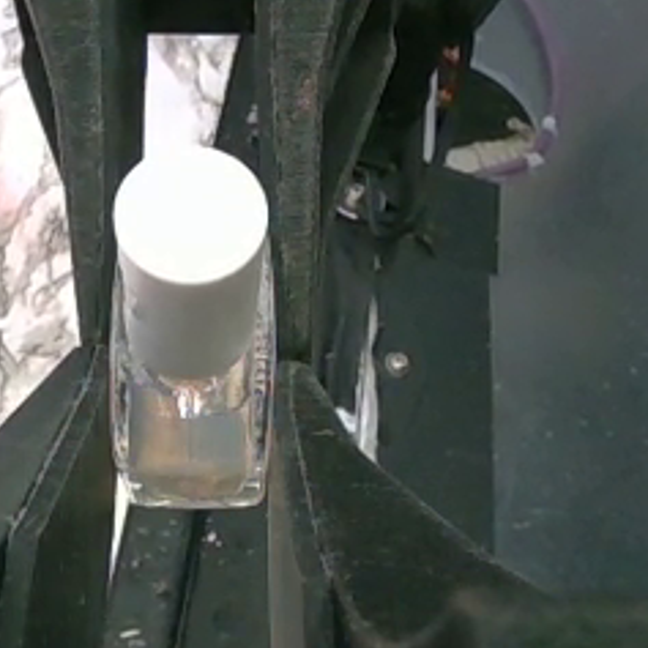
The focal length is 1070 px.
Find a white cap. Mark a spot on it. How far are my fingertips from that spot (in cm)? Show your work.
Where the fingertips would meet: at (185, 392), depth ≈ 14.9 cm
White cap: at (190, 209), depth ≈ 10.7 cm
Ahead = object depth − fingertip depth = 10.7 − 14.9 = -4.2 cm
Right of the fingertips ≈ 0.2 cm
Down from the fingertips ≈ -2.3 cm
Total distance = √(ahead² + right² + down²) = √((-4.2)² + 0.2² + (-2.3)²) = 4.8 cm
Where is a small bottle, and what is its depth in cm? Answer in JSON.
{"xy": [190, 345], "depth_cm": 11.5}
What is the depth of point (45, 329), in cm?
47.1
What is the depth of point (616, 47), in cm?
69.5
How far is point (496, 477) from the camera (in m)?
0.473
